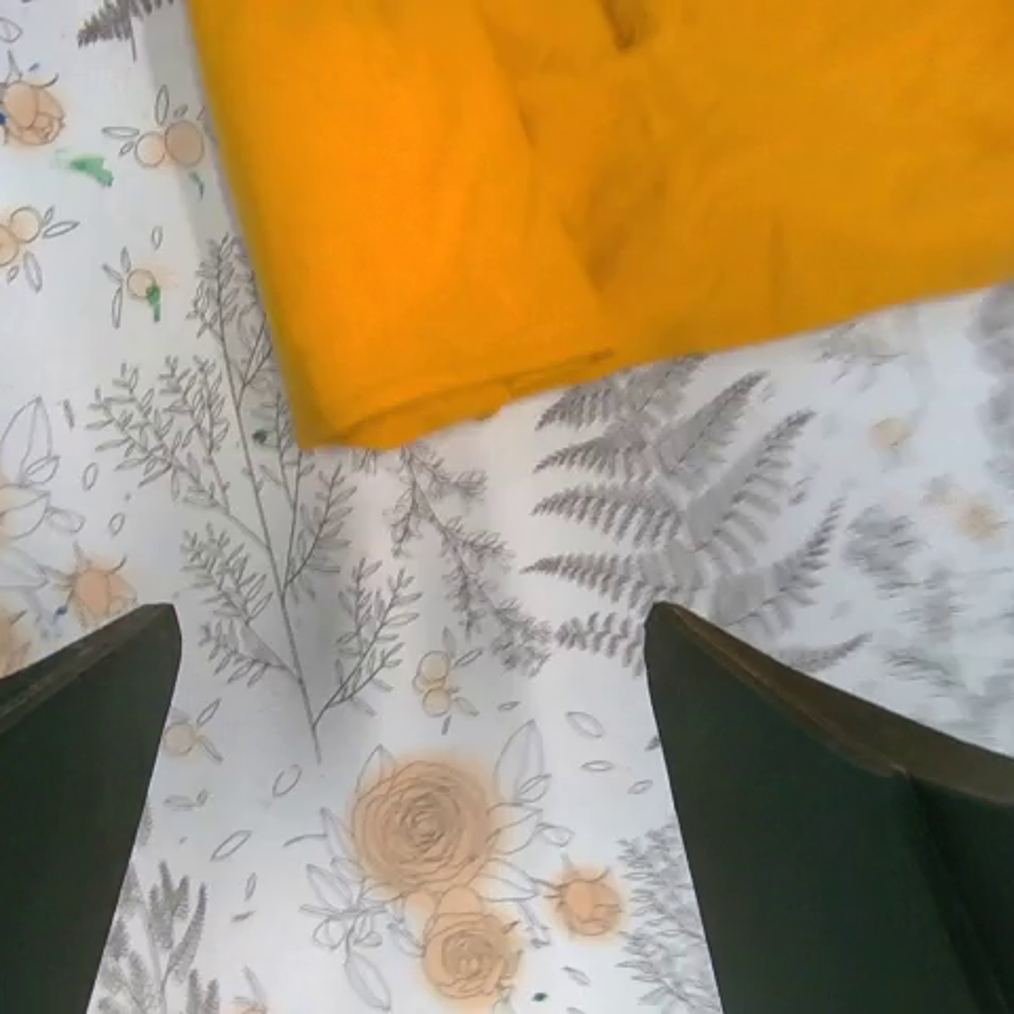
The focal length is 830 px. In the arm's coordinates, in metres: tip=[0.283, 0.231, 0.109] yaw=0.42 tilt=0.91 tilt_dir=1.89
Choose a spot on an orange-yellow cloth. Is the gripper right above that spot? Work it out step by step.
Orange-yellow cloth: at (503, 199)
Going straight down, the gripper lands at: (369, 590)
Gap right in the picture: about 0.032 m
Gap up in the picture: about 0.105 m
Picture right, in the arm's axes = (cos(yaw), sin(yaw)) = (cos(0.42), sin(0.42)) = (0.913, 0.408)
Picture up, in the arm's axes = (-sin(yaw), cos(yaw)) = (-0.408, 0.913)
Move = gap right * picture right + gap up * picture up = 0.032 * (0.913, 0.408) + 0.105 * (-0.408, 0.913) = (-0.014, 0.109) m
Goal = tip + move = (0.283, 0.231) + (-0.014, 0.109) = (0.269, 0.340) m
Length of the move = sqrt((-0.014)^2 + 0.109^2) = 0.110 m
Lined up (within 0.02 m)? 0.110 >= 0.02, so no
